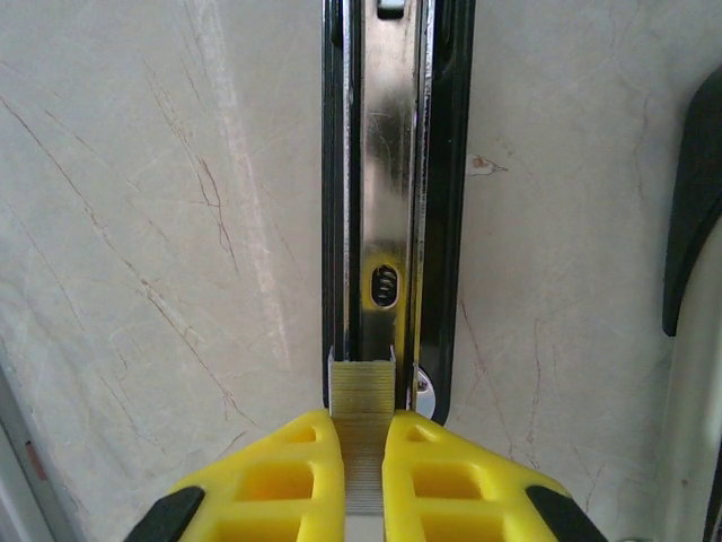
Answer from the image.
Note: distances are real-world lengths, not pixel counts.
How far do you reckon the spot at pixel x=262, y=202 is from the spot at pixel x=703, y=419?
The direct distance between the spot at pixel x=262, y=202 and the spot at pixel x=703, y=419 works out to 117 mm.
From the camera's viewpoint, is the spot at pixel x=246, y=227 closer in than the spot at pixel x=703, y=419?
No
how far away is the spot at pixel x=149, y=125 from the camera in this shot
In camera coordinates, the spot at pixel x=149, y=125 has a depth of 119 mm.
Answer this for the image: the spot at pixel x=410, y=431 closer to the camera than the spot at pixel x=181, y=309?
Yes
